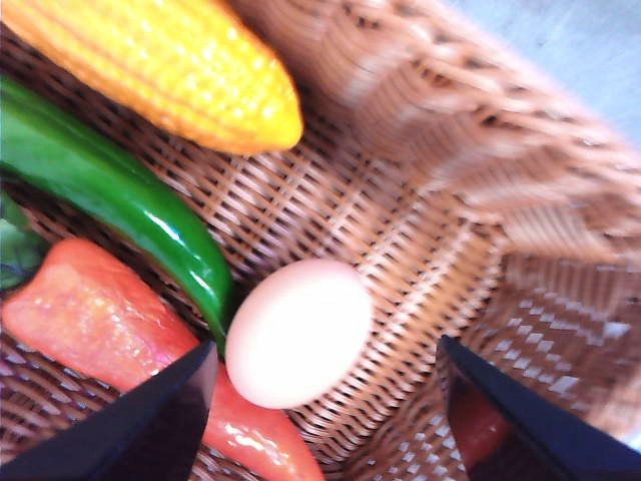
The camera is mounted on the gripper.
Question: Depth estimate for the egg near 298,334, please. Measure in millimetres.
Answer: Estimated at 149 millimetres.

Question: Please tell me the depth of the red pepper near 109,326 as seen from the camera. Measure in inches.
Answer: About 6.2 inches from the camera.

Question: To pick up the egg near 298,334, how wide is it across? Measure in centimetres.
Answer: Around 5.8 centimetres across.

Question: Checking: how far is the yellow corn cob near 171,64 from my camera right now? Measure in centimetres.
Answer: The camera is 12.6 centimetres from the yellow corn cob near 171,64.

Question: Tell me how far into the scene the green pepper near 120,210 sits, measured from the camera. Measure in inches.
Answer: About 6.0 inches from the camera.

